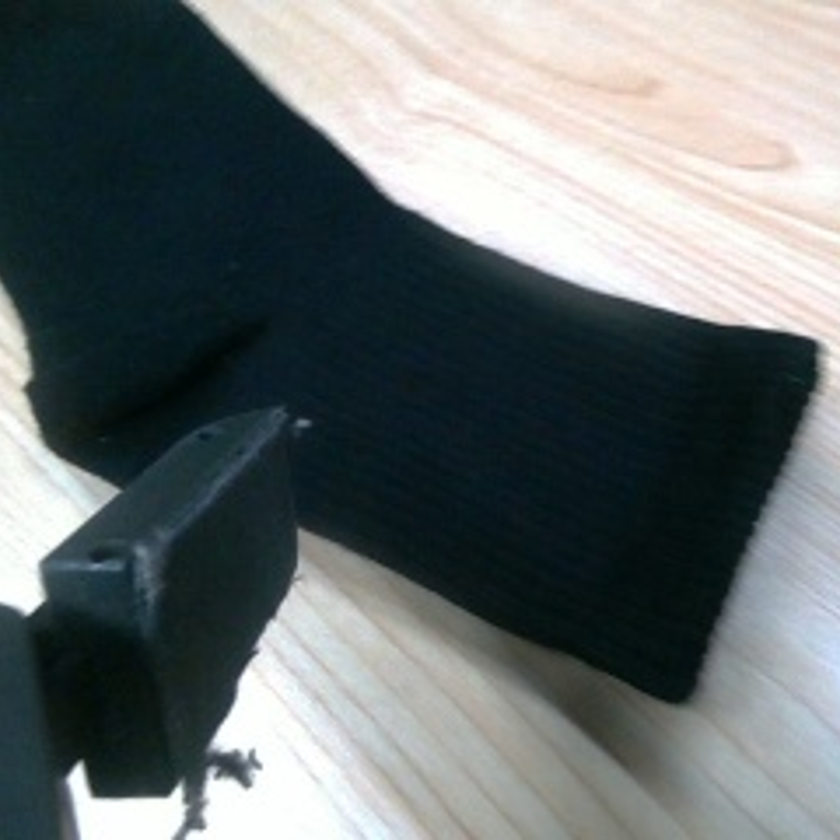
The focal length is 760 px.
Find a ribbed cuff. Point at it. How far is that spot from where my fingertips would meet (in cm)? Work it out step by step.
Where the fingertips would meet: pixel (569, 463), depth: about 11.2 cm
Ribbed cuff: pixel (470, 404), depth: about 15.8 cm
Forward = object depth - fingertip depth = 15.8 - 11.2 = 4.6 cm
Right of the fingertips: about -1.7 cm
Down from the fingertips: about -1.0 cm
Total distance = sqrt(forward^2 + right^2 + down^2) = sqrt(4.6^2 + (-1.7)^2 + (-1.0)^2) = 5.0 cm
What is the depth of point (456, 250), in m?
0.180
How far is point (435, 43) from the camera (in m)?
0.218
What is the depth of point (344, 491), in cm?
14.6
